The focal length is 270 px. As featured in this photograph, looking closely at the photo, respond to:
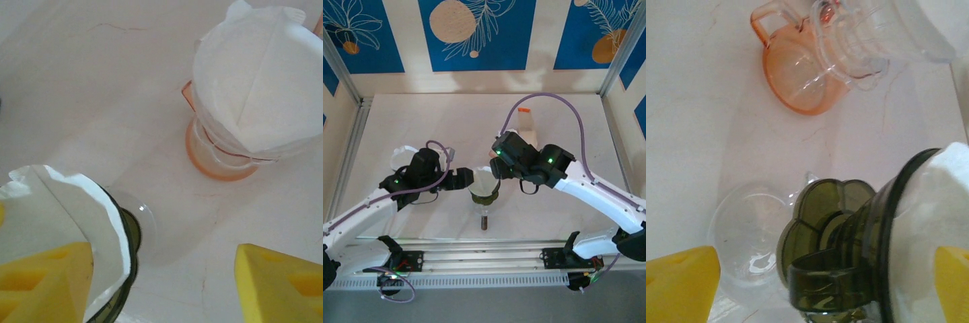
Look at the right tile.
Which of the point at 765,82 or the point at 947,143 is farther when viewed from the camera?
the point at 947,143

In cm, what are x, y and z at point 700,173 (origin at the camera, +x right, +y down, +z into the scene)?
(-9.3, 1.0, 23.6)

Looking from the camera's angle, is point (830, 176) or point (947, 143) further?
point (947, 143)

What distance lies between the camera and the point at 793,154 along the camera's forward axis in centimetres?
29.8

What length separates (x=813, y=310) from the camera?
3.68 inches

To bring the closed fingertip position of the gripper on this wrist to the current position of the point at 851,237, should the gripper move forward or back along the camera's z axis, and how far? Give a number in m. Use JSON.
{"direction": "forward", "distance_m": 0.027}

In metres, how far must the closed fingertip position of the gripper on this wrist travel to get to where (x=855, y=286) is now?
0.014

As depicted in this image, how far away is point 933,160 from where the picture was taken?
11.0cm

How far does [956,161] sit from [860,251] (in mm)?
60

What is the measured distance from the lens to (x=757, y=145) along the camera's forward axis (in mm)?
272

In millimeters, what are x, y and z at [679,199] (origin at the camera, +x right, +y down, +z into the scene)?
(-105, 31, 223)

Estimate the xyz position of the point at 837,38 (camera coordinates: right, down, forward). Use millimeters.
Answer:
(26, -106, 226)

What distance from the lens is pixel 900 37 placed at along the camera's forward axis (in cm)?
17.4

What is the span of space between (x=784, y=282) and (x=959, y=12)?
22.5 centimetres

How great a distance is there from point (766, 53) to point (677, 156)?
135mm

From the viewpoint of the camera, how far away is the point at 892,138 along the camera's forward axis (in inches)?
16.42

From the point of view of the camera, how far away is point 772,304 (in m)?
0.258

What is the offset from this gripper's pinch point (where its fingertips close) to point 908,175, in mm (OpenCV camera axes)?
(34, -29, 12)

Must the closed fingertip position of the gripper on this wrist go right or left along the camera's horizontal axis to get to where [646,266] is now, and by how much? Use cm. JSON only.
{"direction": "left", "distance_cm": 5.3}

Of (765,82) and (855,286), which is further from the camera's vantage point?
(765,82)

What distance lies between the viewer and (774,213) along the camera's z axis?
273mm

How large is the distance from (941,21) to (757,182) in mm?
203

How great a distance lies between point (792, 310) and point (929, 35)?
0.894 feet

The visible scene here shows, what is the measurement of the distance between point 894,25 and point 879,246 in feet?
0.475

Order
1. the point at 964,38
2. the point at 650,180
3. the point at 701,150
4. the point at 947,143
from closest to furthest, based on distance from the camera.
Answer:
the point at 964,38 → the point at 650,180 → the point at 701,150 → the point at 947,143

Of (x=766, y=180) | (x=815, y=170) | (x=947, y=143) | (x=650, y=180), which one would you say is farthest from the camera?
(x=947, y=143)

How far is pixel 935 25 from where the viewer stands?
161mm
